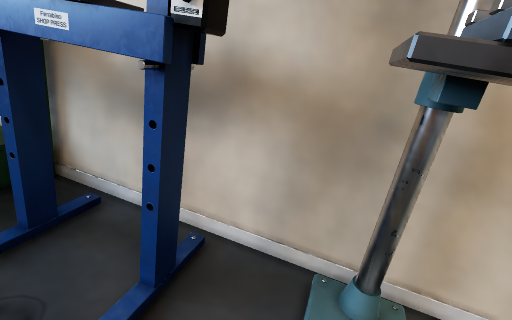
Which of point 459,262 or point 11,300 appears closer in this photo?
point 11,300

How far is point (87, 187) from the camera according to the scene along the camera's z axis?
154.2cm

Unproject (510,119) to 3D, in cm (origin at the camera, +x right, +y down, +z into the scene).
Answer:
(77.0, -12.3, 84.7)

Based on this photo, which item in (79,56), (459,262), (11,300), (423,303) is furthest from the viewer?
(79,56)

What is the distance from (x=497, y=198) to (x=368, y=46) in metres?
0.65

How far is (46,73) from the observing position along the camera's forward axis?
143.8 centimetres

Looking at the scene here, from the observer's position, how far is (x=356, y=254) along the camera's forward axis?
1.14m

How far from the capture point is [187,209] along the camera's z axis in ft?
4.49

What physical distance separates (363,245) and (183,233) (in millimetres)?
794

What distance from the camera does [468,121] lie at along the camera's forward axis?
88.4 centimetres

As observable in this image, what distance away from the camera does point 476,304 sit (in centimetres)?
103.7

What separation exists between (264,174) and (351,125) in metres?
0.40

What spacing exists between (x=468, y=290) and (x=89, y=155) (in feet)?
5.95

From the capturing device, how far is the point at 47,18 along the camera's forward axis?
28.86 inches

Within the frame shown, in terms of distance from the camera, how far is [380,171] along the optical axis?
1.02m

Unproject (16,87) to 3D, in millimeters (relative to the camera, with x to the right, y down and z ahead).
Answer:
(-802, -243, 937)

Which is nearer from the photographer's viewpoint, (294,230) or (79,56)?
(294,230)

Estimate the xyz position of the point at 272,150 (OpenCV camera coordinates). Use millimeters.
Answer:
(67, -39, 1137)

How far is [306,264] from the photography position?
122.0 centimetres

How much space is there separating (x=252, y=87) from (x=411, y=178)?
0.64 metres

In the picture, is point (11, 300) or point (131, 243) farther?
point (131, 243)

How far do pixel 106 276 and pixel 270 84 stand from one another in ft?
3.04

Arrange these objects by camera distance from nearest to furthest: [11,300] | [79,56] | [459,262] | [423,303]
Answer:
[11,300], [459,262], [423,303], [79,56]
